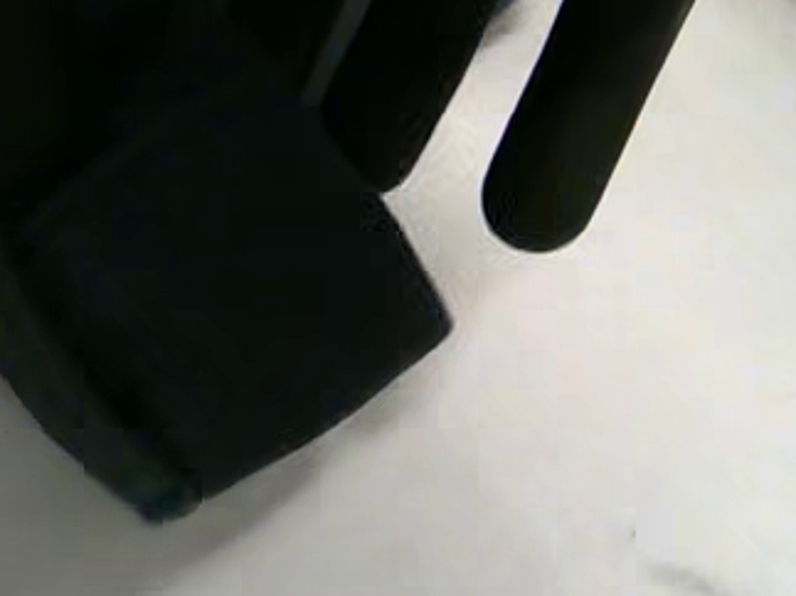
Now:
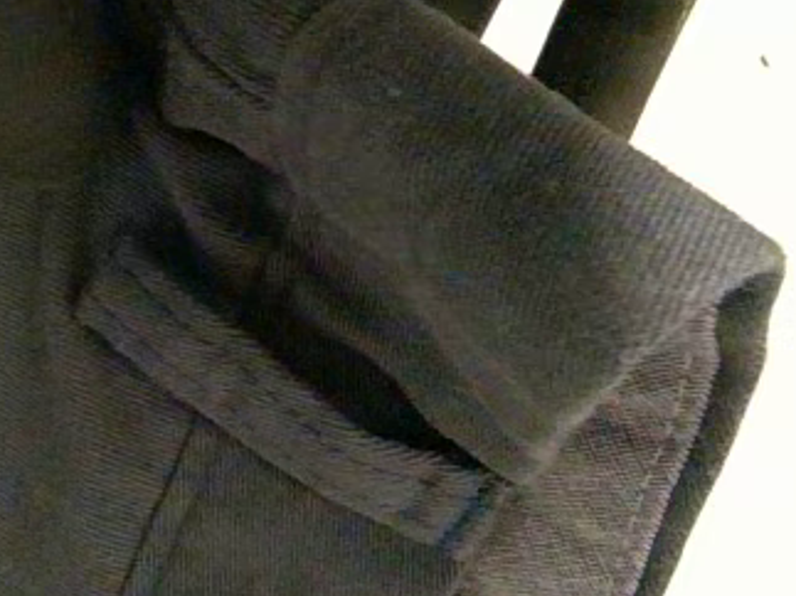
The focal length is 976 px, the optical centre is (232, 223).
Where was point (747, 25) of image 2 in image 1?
out of view
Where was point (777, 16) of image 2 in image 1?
out of view
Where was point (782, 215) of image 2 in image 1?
out of view
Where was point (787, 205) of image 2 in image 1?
out of view
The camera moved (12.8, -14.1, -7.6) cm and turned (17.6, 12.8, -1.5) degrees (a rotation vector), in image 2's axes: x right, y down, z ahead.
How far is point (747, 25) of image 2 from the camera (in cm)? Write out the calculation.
Same point in image 1: out of view, so can't triangulate
Depth by eye ≈ 62.4 cm
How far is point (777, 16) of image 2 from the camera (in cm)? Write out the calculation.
Same point in image 1: out of view, so can't triangulate
Depth by eye ≈ 61.6 cm
